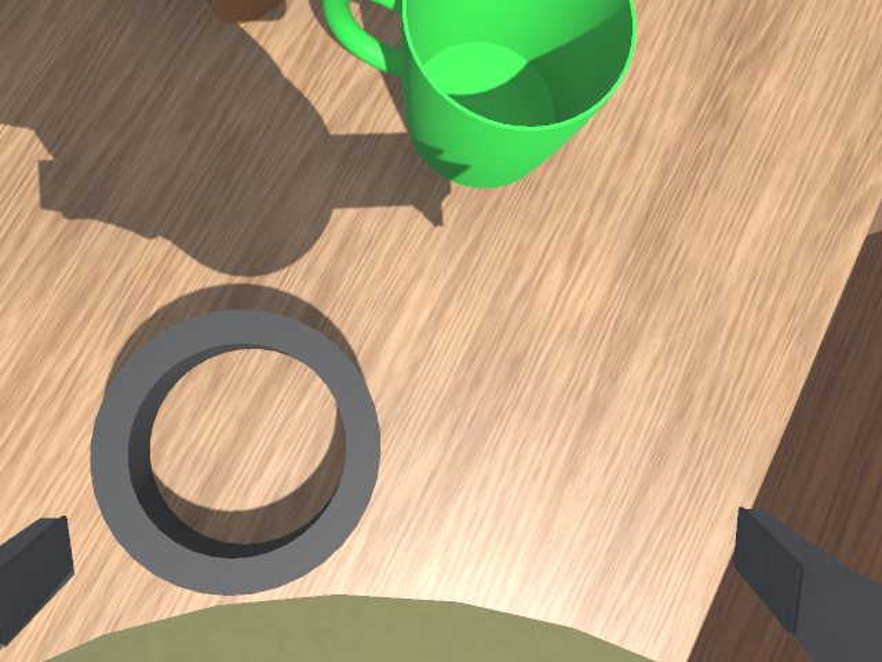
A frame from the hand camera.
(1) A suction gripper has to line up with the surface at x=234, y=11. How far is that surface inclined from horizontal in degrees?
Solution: Approximately 90°
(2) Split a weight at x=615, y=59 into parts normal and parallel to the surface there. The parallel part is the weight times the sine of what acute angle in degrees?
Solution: Approximately 88°
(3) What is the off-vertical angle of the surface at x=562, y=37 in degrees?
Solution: Approximately 6°
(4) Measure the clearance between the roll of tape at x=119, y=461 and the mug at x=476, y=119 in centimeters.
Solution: Approximately 8.3 centimetres
